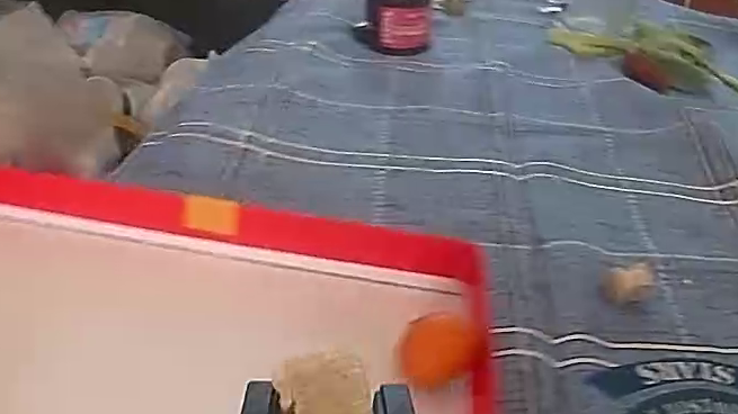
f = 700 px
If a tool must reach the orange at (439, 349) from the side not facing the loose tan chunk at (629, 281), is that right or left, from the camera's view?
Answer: left
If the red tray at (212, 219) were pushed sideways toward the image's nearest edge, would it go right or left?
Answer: left
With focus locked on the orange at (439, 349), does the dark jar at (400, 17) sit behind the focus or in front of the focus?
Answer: behind the focus
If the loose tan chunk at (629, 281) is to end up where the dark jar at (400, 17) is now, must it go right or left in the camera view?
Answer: left
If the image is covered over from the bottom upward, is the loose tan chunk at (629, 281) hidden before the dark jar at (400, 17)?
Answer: yes
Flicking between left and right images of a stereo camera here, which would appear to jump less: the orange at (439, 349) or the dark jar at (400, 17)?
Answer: the dark jar
